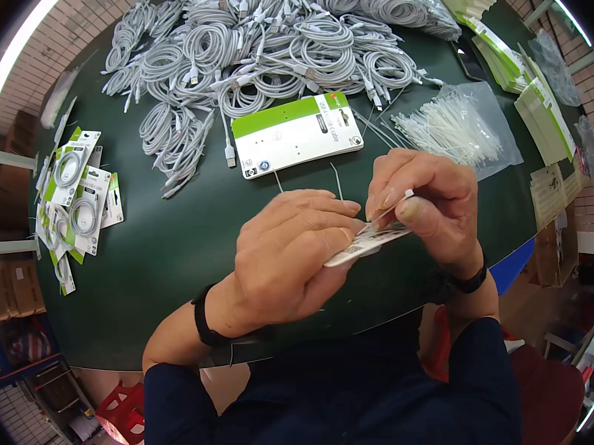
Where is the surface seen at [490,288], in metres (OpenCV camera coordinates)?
(0.277, 0.090, 0.230)

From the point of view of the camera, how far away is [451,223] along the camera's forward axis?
144 mm

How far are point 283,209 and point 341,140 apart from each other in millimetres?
197

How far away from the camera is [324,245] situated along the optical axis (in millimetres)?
129

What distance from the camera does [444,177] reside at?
0.418 ft

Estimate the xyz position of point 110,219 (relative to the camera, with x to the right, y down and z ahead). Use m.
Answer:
(-0.372, -0.012, 0.348)

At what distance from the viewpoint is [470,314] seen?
0.236 metres

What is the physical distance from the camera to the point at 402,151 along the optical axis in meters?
0.149

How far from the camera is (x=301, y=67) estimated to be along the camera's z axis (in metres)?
0.284

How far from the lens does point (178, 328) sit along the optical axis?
0.237 meters

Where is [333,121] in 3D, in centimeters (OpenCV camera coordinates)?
(5.4, -14.9, 31.6)

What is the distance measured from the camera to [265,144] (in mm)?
321

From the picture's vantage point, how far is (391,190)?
0.449ft
